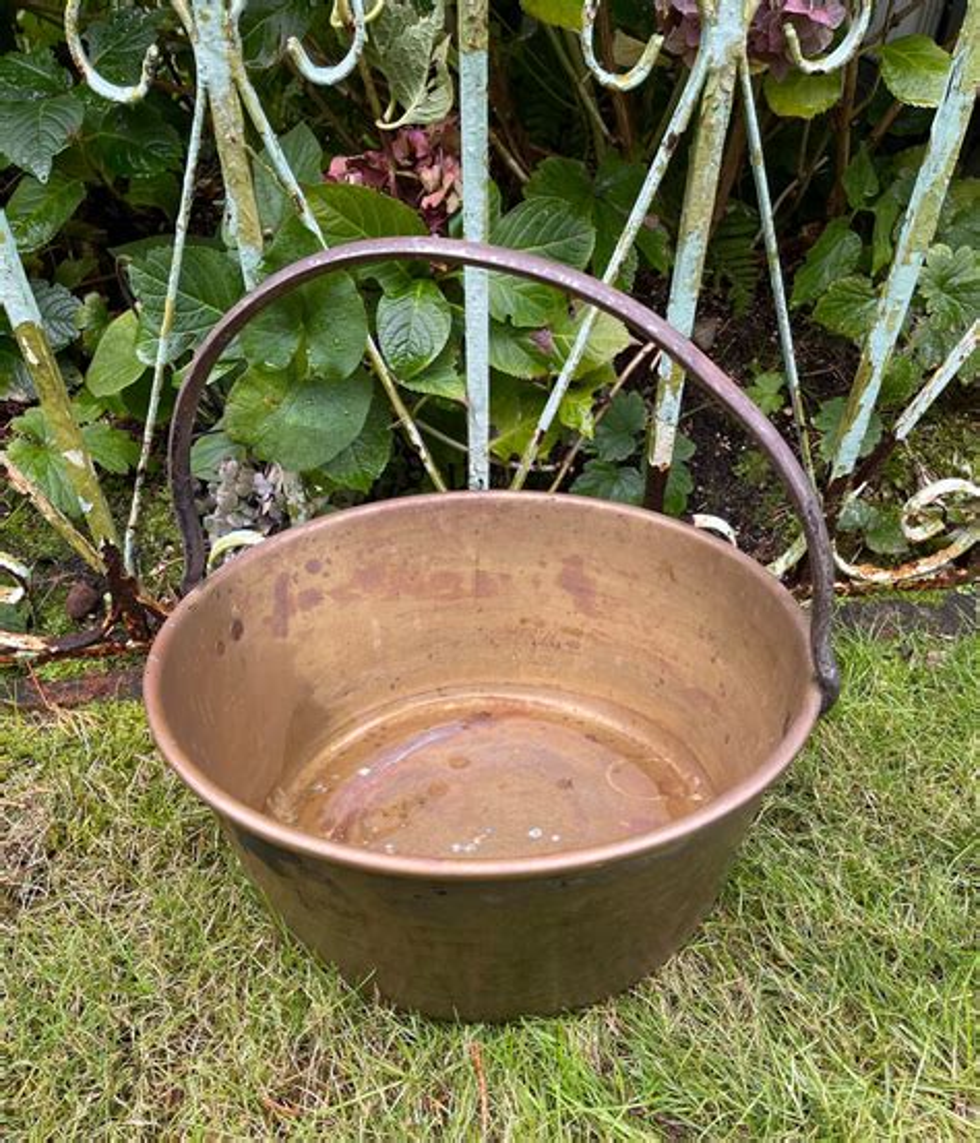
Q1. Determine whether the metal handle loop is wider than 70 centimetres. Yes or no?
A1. no

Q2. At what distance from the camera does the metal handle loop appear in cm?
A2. about 76.6 centimetres

